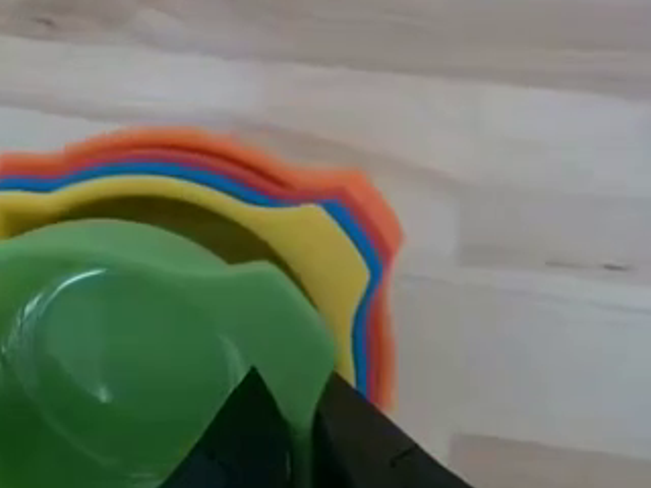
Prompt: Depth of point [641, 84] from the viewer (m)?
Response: 0.172 meters.

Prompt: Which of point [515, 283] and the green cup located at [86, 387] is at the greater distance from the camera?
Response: Point [515, 283].

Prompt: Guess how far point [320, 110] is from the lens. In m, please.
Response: 0.168 meters.

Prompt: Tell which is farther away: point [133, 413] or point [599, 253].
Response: Point [599, 253].

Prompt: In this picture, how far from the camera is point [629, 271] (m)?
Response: 0.176 meters.

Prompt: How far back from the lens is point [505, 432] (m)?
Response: 0.178 meters.

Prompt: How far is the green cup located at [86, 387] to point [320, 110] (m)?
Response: 0.089 meters.

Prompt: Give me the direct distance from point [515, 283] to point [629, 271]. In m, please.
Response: 0.027 meters.

